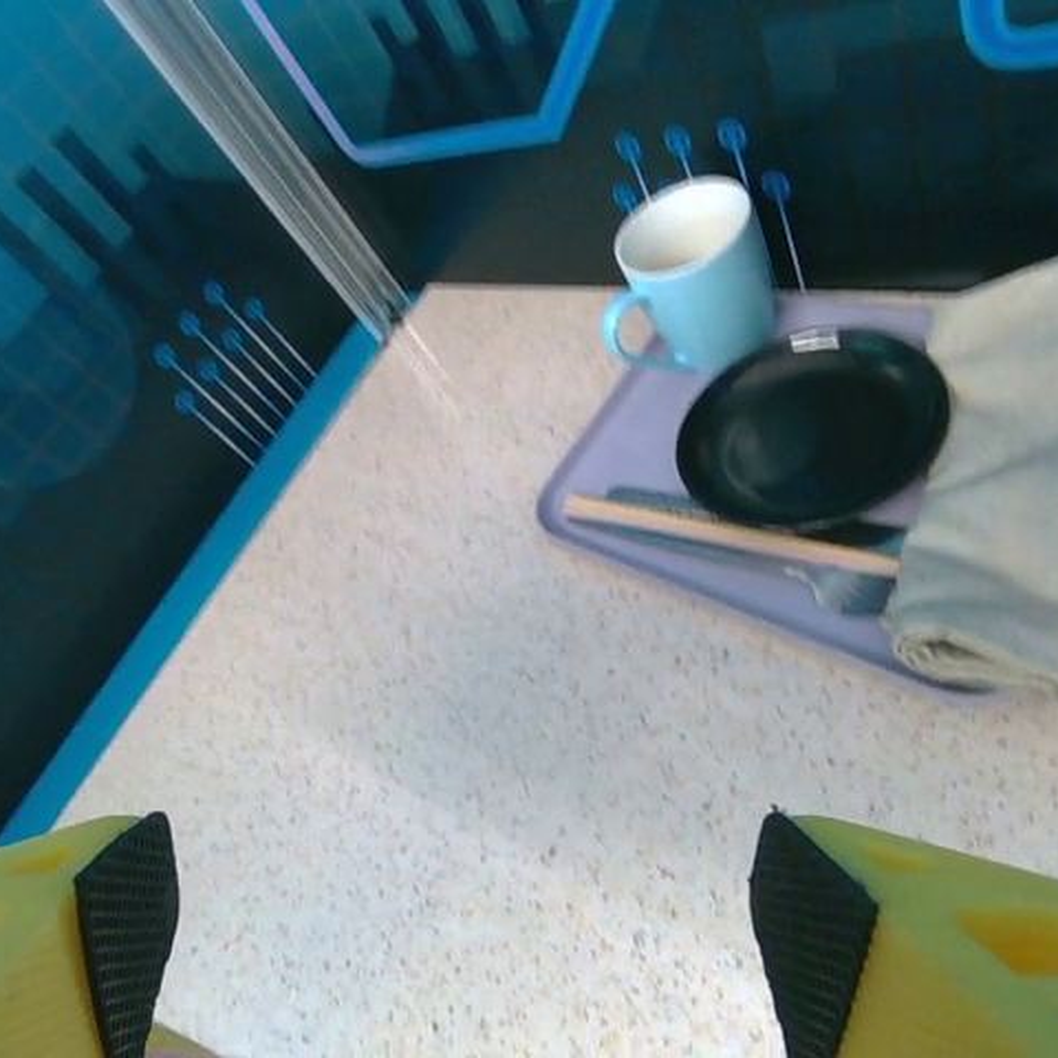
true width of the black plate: 15 cm
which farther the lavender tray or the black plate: the lavender tray
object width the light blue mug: 10 cm
